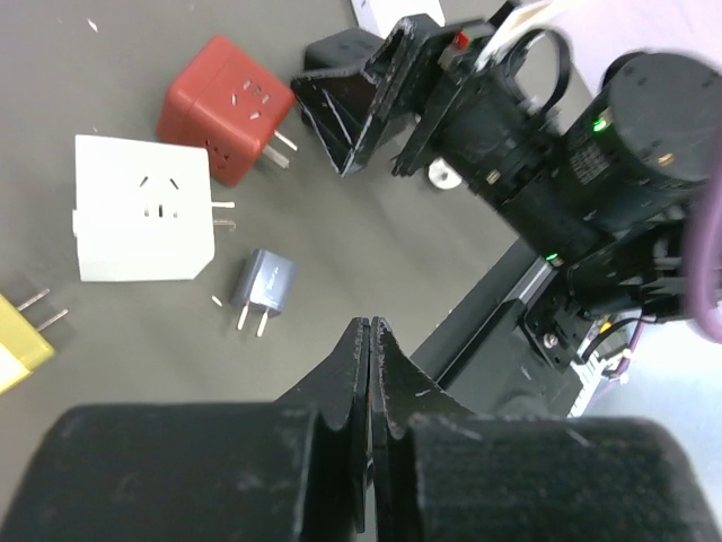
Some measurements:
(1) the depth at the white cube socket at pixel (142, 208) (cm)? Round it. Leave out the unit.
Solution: 21
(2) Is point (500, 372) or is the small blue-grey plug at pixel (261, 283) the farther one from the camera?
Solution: point (500, 372)
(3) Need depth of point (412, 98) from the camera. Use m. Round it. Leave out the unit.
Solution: 0.23
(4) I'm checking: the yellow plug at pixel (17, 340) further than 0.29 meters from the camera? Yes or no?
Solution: No
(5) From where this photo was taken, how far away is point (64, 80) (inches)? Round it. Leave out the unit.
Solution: 10
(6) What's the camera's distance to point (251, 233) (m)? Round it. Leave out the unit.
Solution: 0.29
